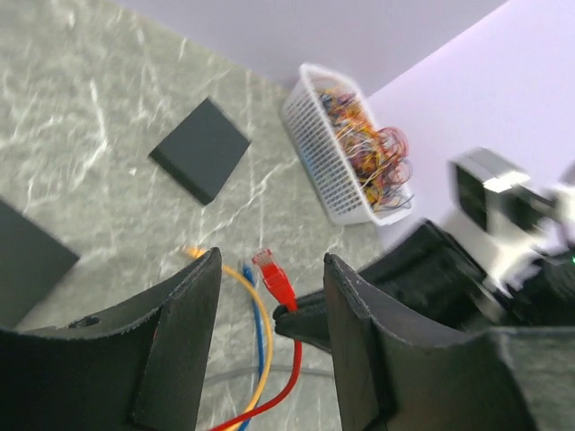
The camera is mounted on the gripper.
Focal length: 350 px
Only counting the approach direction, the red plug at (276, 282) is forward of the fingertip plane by 0.7 inches.
